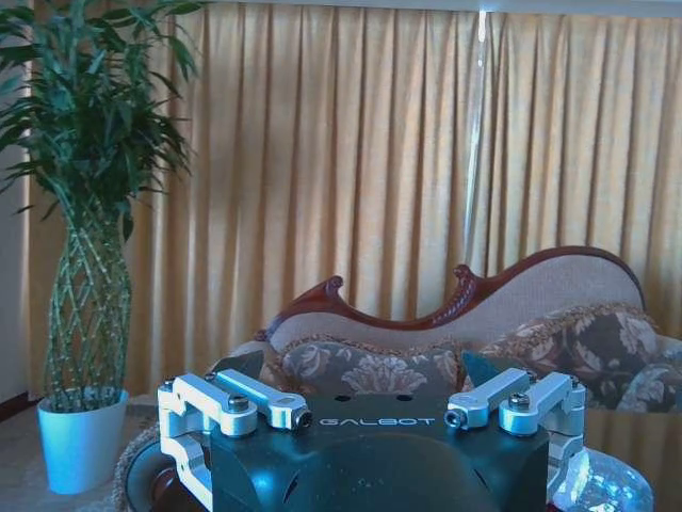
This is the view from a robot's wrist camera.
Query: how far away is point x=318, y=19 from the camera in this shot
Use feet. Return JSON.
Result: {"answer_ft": 7.6}
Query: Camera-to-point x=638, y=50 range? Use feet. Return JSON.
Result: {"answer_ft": 7.6}
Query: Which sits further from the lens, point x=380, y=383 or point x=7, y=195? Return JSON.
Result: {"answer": "point x=7, y=195"}
